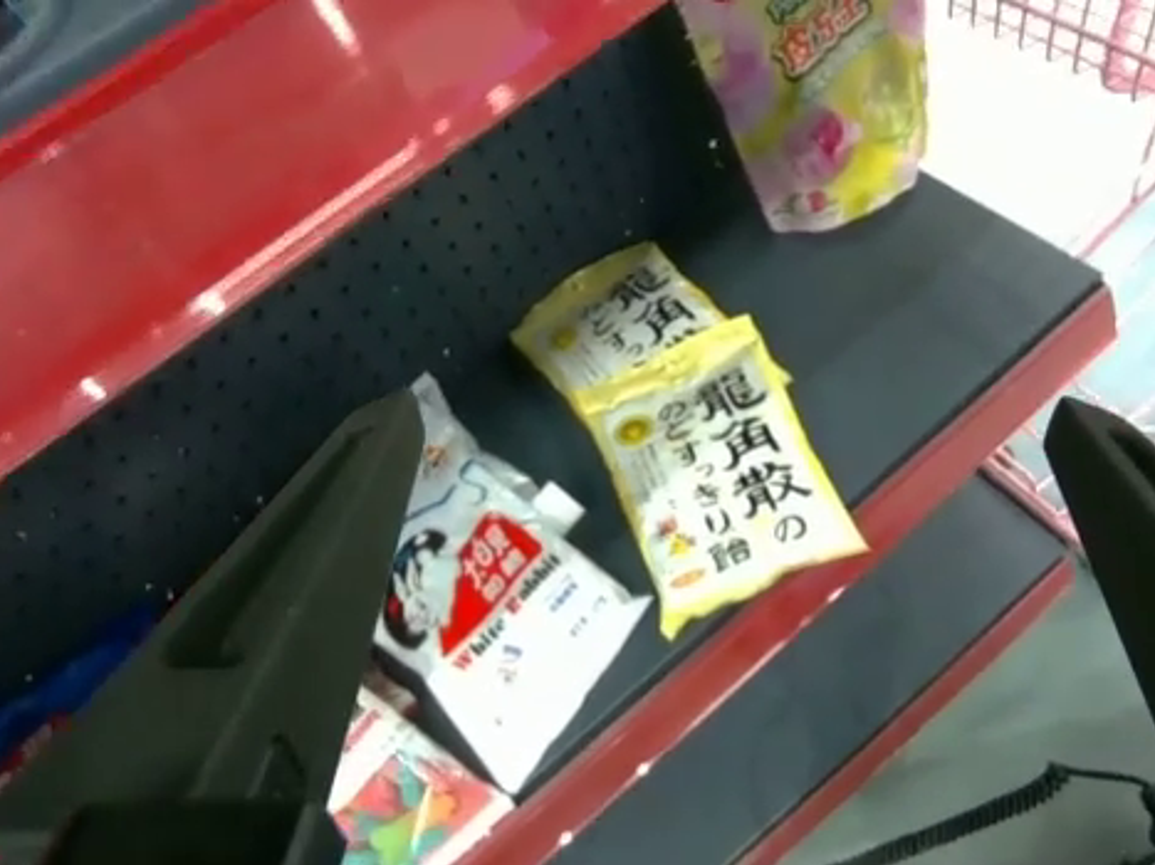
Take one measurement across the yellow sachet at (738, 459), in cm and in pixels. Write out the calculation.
Actual size ≈ 12.4 cm
Opposite edges: (625, 511), (803, 431)
Size in the image = √((803 - 625)² + (511 - 431)²) = 195 px
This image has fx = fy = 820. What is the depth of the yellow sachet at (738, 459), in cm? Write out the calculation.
Distance from the camera = focal length · actual size / size in the image = 820 · 12.4 / 195 = 52.1 cm
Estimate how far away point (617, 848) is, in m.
0.816
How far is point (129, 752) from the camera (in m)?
0.070
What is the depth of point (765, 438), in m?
0.517
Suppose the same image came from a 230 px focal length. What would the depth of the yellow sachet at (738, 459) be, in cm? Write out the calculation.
Distance from the camera = focal length · actual size / size in the image = 230 · 12.4 / 195 = 14.6 cm
